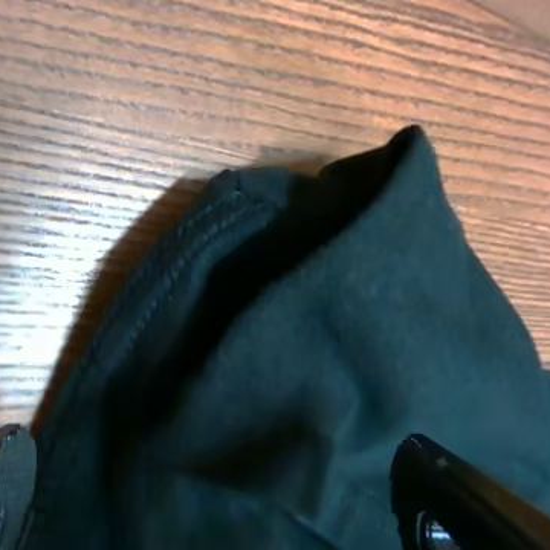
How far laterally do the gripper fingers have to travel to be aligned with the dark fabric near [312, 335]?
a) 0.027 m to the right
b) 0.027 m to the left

a) 0.027 m to the right

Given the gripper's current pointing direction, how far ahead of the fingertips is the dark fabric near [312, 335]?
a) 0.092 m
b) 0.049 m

b) 0.049 m

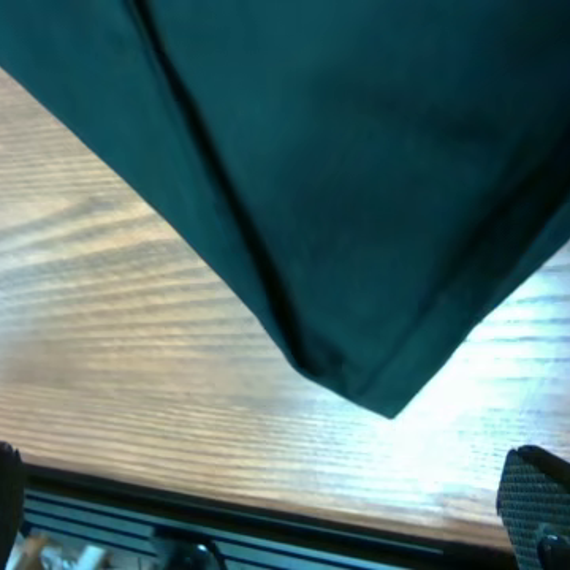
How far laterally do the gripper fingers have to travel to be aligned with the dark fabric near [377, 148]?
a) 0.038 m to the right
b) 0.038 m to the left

a) 0.038 m to the right

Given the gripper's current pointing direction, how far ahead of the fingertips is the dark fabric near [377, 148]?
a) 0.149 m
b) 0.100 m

b) 0.100 m

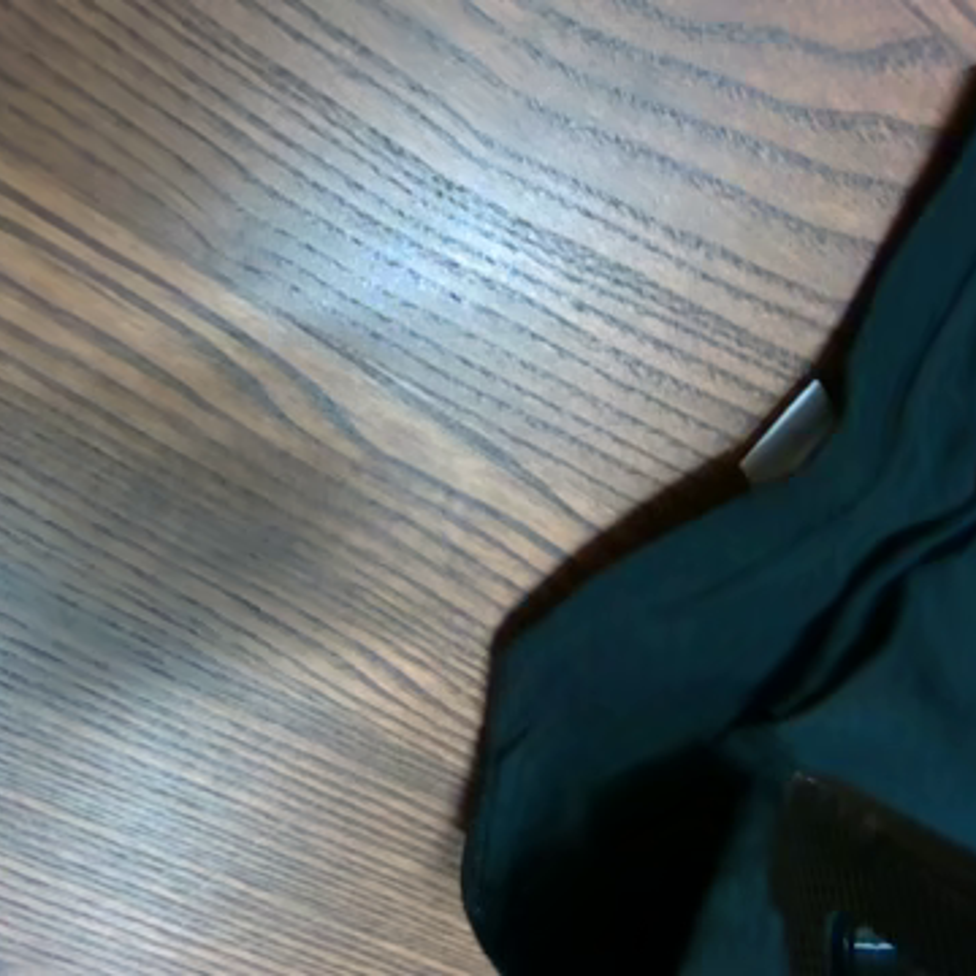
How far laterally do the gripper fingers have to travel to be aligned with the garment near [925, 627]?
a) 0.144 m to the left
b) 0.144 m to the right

b) 0.144 m to the right

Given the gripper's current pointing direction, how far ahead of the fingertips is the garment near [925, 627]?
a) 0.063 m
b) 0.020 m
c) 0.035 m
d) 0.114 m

d) 0.114 m

